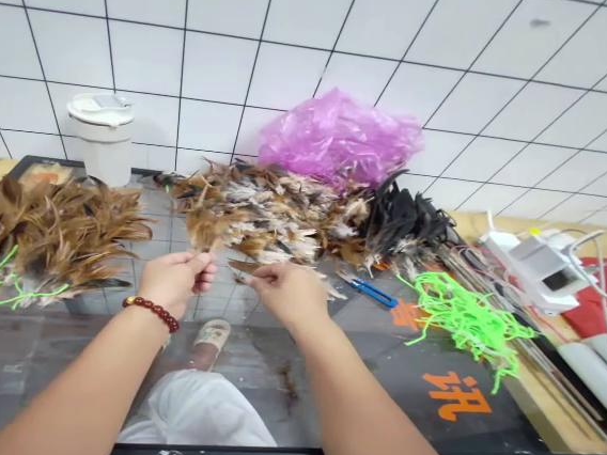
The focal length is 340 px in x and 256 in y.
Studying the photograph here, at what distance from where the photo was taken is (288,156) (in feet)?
1.824

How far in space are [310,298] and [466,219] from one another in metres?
0.600

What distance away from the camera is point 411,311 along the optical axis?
0.494 metres

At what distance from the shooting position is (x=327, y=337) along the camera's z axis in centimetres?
32.1

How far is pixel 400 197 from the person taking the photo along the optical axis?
2.120ft

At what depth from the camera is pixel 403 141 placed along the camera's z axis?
64.6 cm

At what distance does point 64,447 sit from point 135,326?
0.125 m

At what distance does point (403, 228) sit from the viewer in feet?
1.958

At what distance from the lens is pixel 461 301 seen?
0.507m

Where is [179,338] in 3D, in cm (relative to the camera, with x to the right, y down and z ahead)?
(-40.6, 49.0, 101.4)

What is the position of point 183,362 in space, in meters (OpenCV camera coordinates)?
(-0.362, 0.556, 0.924)

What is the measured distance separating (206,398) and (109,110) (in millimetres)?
612

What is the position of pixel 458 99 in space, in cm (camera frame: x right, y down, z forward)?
(21.6, -24.1, 65.0)

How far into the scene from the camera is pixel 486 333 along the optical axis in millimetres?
462

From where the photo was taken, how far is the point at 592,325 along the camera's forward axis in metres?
0.588

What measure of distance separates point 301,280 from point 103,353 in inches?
8.77
